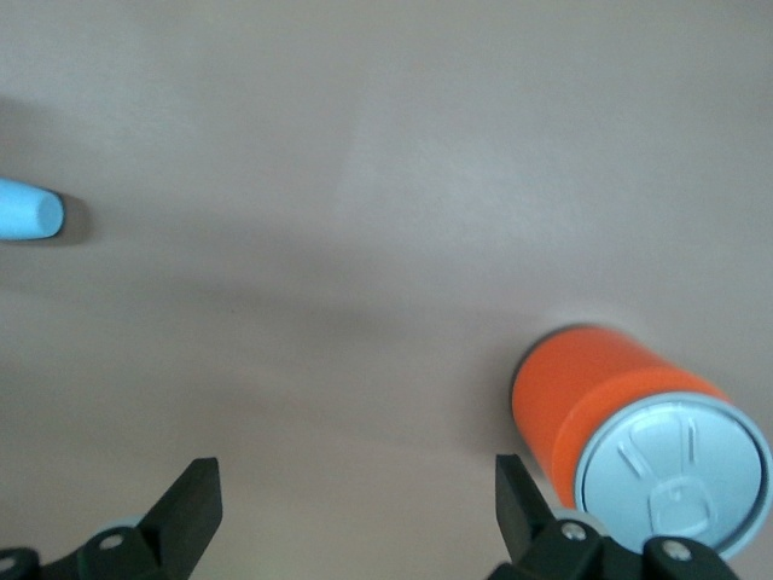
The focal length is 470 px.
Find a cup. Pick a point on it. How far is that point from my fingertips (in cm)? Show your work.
Where the fingertips would meet: at (358, 462), depth: about 16.4 cm
Cup: at (28, 209), depth: about 52.1 cm
Forward = object depth - fingertip depth = 52.1 - 16.4 = 35.7 cm
Right of the fingertips: about -39.6 cm
Down from the fingertips: about -15.2 cm
Distance = sqrt(forward^2 + right^2 + down^2) = sqrt(35.7^2 + (-39.6)^2 + (-15.2)^2) = 55.4 cm
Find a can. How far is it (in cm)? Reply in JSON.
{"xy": [629, 428], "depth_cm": 38.4}
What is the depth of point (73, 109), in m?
0.55
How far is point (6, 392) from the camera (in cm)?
61.8
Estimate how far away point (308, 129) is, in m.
0.55
